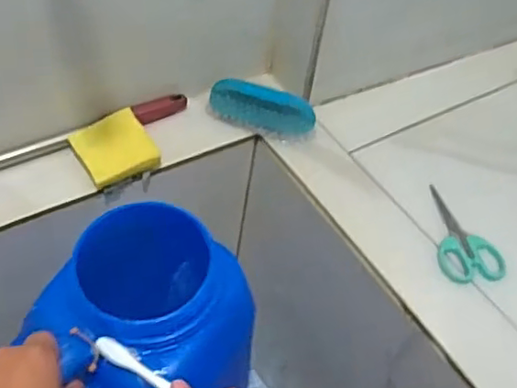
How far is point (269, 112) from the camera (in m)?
0.691
